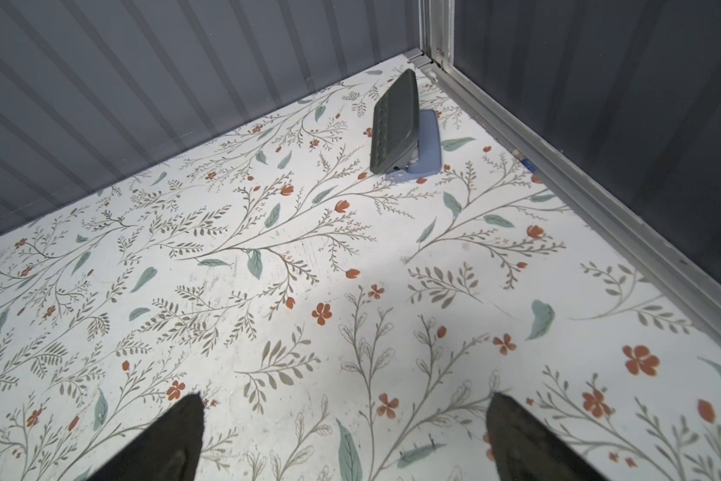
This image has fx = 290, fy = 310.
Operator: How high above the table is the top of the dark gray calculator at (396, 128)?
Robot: 2.0in.
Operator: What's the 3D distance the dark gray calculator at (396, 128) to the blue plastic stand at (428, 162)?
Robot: 1.8in.
